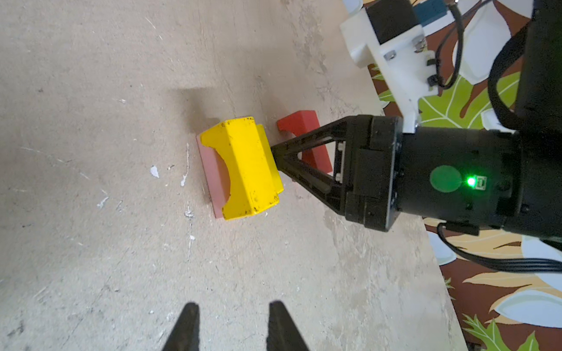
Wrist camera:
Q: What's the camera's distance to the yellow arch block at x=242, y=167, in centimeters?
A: 18.0 centimeters
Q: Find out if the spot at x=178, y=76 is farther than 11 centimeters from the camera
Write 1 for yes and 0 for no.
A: 1
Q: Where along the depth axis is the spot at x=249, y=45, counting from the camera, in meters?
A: 0.290 meters
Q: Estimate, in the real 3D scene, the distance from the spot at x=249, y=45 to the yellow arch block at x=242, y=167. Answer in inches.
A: 6.4 inches
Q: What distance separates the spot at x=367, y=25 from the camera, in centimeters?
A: 20.9 centimeters
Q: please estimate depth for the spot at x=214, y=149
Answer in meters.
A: 0.193 meters
